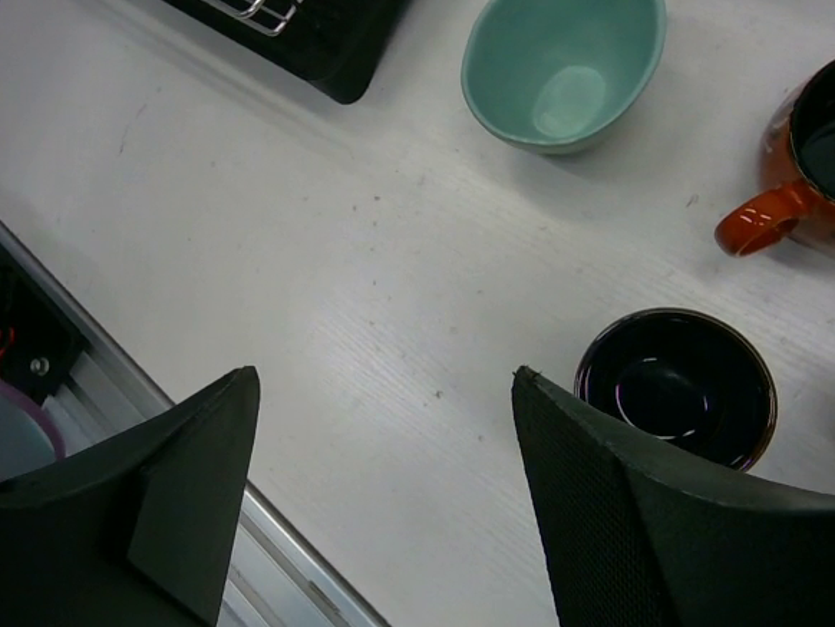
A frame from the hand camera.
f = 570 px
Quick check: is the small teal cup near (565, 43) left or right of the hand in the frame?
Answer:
Right
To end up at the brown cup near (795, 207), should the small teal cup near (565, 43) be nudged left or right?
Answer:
Right
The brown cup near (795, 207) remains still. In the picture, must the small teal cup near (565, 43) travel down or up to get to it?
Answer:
Down
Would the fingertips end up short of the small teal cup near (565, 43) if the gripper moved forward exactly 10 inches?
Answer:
No
